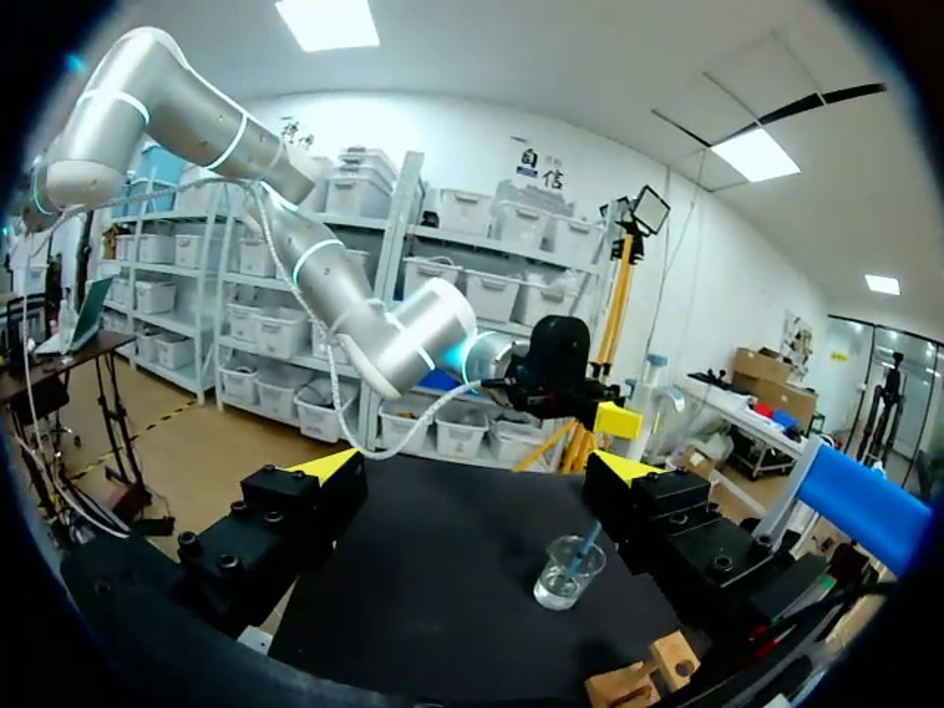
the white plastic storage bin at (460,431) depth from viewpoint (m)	1.72
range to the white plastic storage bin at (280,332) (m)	1.48
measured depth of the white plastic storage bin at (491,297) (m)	1.58
